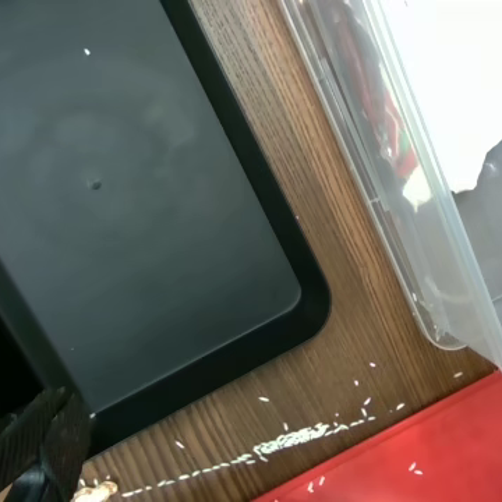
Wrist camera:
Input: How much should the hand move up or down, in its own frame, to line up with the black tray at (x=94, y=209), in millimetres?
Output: down: 24 millimeters
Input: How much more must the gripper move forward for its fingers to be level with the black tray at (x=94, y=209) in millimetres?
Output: approx. 182 millimeters
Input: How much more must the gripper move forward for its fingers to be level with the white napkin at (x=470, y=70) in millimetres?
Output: approx. 235 millimeters
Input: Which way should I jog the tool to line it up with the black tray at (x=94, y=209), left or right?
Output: left
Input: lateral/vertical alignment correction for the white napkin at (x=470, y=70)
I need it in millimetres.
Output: right: 106 millimeters; up: 50 millimeters
